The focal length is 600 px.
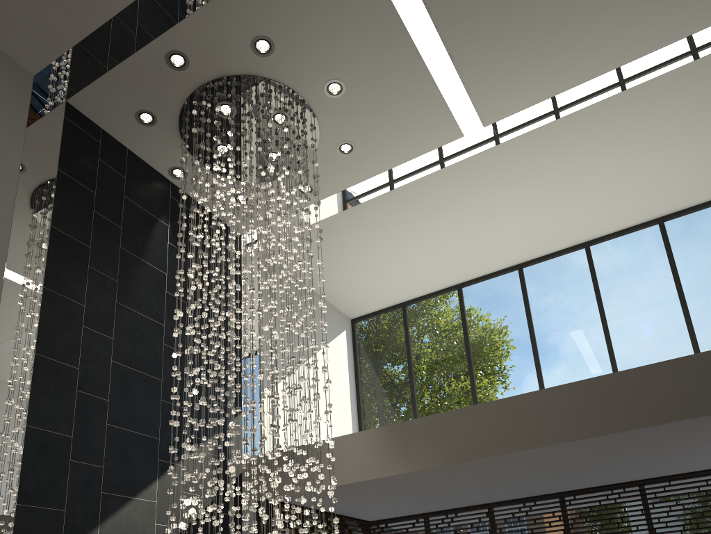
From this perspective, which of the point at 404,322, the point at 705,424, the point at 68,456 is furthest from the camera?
the point at 404,322

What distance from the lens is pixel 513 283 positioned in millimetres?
8272

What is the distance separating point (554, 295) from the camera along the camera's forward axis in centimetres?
790

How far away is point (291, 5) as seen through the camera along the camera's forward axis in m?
5.12

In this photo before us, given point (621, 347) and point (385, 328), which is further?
point (385, 328)

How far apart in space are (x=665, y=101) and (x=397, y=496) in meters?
4.68

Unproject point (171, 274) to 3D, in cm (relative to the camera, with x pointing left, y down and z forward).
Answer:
(181, 8, 604)

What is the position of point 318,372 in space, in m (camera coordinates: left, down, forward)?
(0.49, 1.38, 7.93)

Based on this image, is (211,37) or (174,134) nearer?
(211,37)

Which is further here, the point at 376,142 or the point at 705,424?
the point at 376,142

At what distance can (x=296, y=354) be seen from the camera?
24.9ft

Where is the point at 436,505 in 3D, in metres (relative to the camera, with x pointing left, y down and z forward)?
(-0.98, 2.83, 6.83)

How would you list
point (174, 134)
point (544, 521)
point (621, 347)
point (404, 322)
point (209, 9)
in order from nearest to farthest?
1. point (209, 9)
2. point (174, 134)
3. point (544, 521)
4. point (621, 347)
5. point (404, 322)

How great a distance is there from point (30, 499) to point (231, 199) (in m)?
2.64

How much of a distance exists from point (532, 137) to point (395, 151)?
1.35 m

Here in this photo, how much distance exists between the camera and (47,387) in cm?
434

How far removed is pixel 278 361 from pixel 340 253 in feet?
5.35

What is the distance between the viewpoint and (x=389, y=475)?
5.35 meters

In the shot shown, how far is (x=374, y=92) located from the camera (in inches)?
230

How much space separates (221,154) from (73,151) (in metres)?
1.25

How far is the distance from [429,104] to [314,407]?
306cm

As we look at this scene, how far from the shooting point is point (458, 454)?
5127 mm

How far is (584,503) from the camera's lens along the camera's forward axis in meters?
6.42
